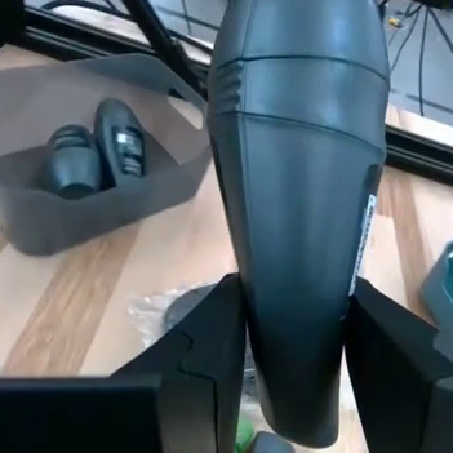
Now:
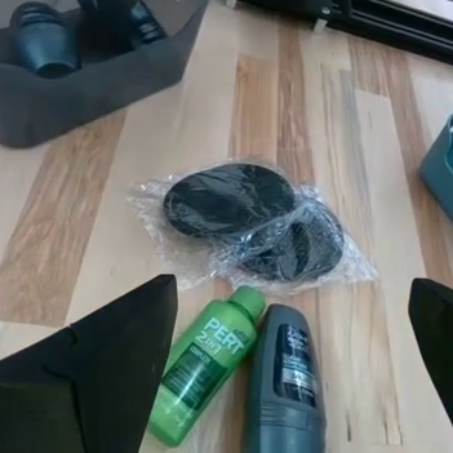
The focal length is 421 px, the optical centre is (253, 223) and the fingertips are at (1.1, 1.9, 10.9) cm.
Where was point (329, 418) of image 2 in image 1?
out of view
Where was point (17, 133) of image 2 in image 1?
[36, 245]
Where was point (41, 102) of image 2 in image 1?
[61, 219]
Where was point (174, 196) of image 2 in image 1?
[175, 311]
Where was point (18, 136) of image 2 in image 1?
[37, 247]
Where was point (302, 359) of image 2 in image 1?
out of view
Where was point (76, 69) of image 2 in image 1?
[95, 190]
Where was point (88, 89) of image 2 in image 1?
[104, 208]
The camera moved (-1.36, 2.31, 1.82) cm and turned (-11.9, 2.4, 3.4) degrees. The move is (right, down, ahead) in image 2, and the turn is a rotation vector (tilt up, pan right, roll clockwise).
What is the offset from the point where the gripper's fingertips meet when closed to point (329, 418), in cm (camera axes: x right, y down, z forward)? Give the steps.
Same point in image 1: out of view, so can't triangulate
Depth by eye ≈ 26.4 cm
Right of the camera = (x − centre x) × depth / focal length = (329 − 253) × 26.4 / 421 = 4.8 cm
Down from the camera = (y − centre y) × depth / focal length = (418 − 223) × 26.4 / 421 = 12.2 cm
Offset = (right, down, depth) − fingertips = (4.8, 12.2, 26.4) − (1.1, 1.9, 10.9) = (3.7, 10.3, 15.5) cm
Between the fingers? no
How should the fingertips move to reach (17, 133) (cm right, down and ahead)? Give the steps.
Same point in image 1: (36, 245)
Lens distortion: small
Corrected for the turn = (36, 245) rotated by (11.9, -2.4, -3.4) degrees = (10, 170)
Disparity in y = 170 − 133 = 37 px
Pixels from centre = 170 − 223 = -53 px
Depth = (focal length × move down − pixels from centre × move ahead) / disparity = (421 × 2.31 − (-53) × 1.82) / 37 = (972.51 − (-96.46)) / 37 = 1068.97 / 37 = 28.9 cm
Right of the camera ≈ -16.4 cm
Down from the camera ≈ -6.3 cm
Offset = (right, down, depth) − fingertips = (-16.4, -6.3, 28.9) − (1.1, 1.9, 10.9) = (-17.5, -8.2, 18.0) cm
Between the fingers? no
